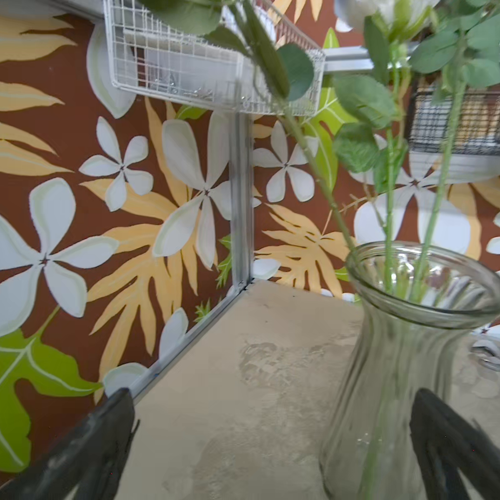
Q: How far forward of the tool tip is the vase @ (404, 351), along the tool axis? Tell me briefly.
A: About 3 in, forward only.
Q: Which way to the vase @ (404, 351) from the tool tip, left or right? Tell me briefly.
A: Right, that's it.
